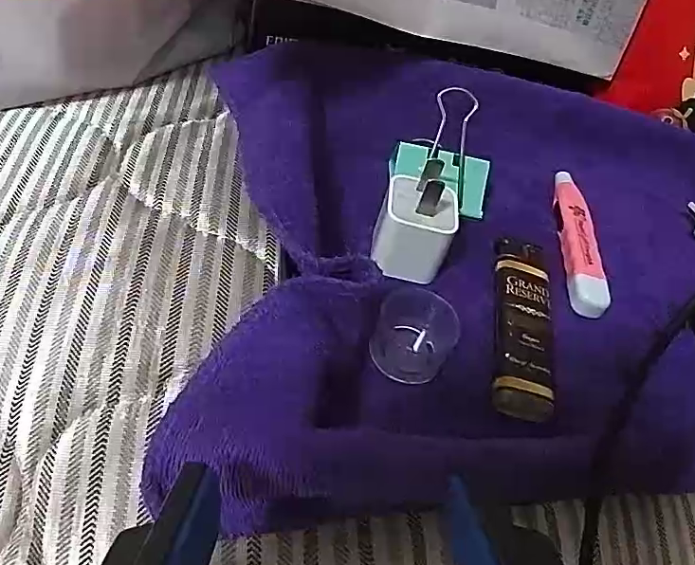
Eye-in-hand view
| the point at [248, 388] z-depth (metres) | 0.139 |
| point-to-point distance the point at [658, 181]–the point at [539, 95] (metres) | 0.094 |
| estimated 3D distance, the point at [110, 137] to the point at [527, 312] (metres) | 0.200 |
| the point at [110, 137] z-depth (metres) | 0.253 |
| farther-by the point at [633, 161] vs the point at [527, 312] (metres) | 0.097 |
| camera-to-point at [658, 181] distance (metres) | 0.309 |
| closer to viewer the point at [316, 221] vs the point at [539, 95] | point at [316, 221] |
